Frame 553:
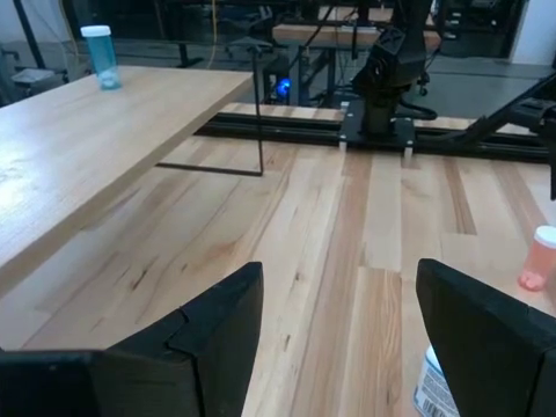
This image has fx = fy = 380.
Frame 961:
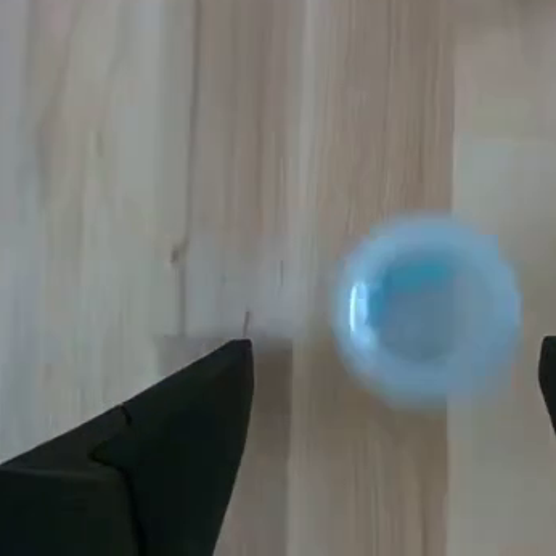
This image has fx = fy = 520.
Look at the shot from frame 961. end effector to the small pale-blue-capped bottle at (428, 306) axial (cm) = 3.6
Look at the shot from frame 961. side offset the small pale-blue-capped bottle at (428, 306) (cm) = right: 1.2
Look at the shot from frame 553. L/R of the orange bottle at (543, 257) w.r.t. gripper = right
